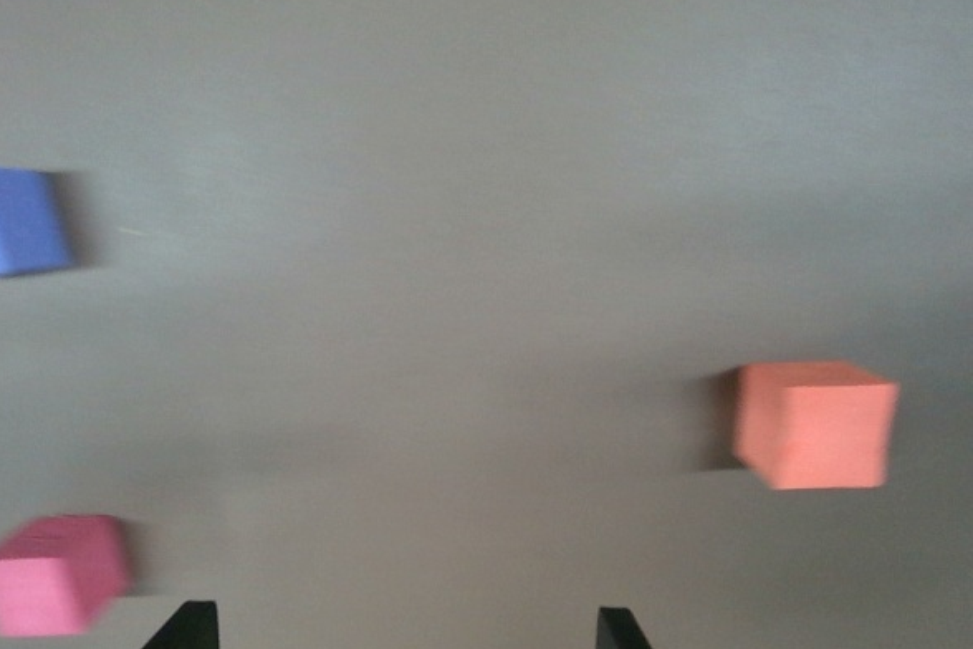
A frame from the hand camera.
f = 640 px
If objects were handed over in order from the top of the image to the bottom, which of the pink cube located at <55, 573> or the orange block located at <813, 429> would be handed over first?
The orange block.
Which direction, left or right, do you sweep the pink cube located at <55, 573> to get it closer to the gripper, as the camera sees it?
Right.
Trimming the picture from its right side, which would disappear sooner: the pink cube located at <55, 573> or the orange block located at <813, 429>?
The orange block.
